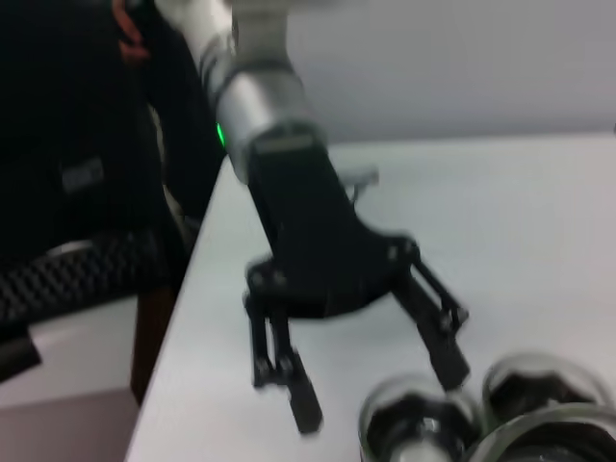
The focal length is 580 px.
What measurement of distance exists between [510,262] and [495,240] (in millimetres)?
30

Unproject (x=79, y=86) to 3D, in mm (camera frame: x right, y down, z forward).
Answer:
(-258, -163, 648)

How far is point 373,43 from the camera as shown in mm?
614

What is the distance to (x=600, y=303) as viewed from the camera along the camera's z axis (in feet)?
1.498

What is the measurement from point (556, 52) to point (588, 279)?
0.251 m

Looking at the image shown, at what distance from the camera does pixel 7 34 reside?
58.5cm

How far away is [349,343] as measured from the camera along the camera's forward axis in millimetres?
451

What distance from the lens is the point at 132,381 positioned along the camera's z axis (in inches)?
27.66

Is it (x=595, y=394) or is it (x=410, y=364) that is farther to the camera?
(x=410, y=364)

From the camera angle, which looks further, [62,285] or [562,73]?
[62,285]

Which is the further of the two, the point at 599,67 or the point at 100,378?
the point at 100,378

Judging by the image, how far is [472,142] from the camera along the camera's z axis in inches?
25.20

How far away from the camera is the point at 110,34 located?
0.638 m

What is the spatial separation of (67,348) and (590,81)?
0.681 metres

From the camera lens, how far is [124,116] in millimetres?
700

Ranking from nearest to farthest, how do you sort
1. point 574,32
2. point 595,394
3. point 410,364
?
point 595,394, point 410,364, point 574,32

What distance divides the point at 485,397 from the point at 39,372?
0.572 metres

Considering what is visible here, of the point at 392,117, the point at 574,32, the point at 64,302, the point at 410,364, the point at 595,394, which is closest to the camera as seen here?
the point at 595,394

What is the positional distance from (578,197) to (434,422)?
0.292 m

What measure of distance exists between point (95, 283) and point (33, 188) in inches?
6.65

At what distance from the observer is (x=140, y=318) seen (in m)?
0.779

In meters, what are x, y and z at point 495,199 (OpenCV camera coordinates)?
(0.174, -0.033, 0.563)

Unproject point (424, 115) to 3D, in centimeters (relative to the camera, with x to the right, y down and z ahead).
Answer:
(12.6, -13.4, 66.1)
